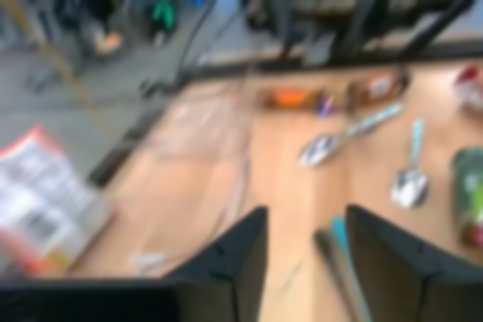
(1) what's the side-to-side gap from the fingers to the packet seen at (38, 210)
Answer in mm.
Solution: 237 mm to the left
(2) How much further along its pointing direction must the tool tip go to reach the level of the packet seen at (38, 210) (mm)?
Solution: roughly 142 mm
